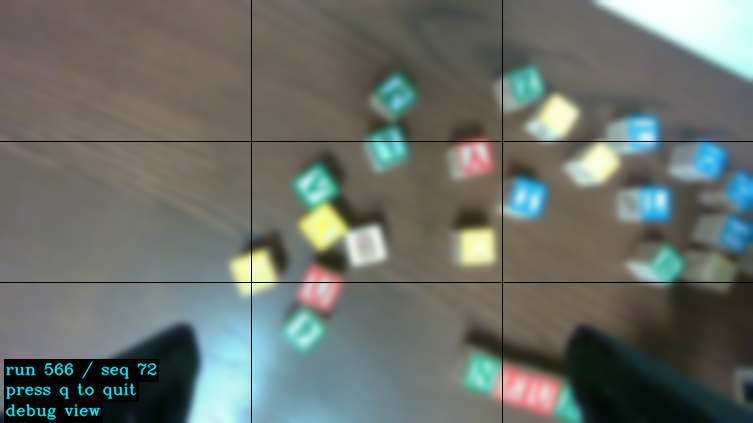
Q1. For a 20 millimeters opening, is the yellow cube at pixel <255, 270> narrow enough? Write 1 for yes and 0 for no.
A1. 0

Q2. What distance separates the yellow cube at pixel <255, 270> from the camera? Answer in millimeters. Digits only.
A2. 313

